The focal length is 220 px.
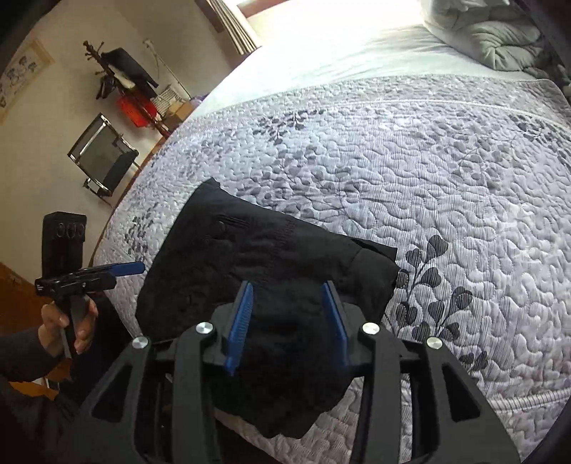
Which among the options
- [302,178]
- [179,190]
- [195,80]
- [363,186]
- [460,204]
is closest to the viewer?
[460,204]

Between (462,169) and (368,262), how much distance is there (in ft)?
0.71

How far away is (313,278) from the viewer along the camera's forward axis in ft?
0.51

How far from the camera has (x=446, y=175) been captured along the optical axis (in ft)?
0.73

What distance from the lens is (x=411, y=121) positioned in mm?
299

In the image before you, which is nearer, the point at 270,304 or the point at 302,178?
the point at 270,304

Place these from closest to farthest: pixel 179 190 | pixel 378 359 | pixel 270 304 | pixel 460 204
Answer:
pixel 378 359 → pixel 270 304 → pixel 460 204 → pixel 179 190

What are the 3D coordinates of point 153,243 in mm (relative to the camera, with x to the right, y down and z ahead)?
(-293, 22, 418)

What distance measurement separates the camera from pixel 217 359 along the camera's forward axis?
6.3 cm

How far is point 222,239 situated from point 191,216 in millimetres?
82

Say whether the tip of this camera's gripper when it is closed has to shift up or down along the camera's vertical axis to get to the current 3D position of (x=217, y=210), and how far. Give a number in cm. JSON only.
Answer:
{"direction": "up", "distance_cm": 6.2}

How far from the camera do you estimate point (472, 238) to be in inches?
6.80

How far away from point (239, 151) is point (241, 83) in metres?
0.64

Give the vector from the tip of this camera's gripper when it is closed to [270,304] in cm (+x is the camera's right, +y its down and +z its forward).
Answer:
(-1.3, 1.6, 2.6)

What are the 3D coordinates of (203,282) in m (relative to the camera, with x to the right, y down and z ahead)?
(-0.080, 0.047, 0.197)

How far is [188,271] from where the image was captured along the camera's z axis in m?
0.22

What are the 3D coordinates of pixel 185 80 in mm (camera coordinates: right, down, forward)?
(-1275, -1910, 2026)

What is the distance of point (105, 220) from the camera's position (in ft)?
5.61

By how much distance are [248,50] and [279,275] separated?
2173mm

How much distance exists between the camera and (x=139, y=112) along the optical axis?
1.59 meters

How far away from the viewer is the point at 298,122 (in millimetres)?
435

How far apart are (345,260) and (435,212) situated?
0.14m

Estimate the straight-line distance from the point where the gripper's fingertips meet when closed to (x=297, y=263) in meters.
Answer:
0.04

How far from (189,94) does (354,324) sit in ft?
10.22

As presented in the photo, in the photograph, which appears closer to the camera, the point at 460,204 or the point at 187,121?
the point at 460,204

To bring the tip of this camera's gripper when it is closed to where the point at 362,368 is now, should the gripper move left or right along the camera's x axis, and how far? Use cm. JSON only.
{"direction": "right", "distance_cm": 2.4}

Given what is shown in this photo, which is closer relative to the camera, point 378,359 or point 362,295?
point 378,359
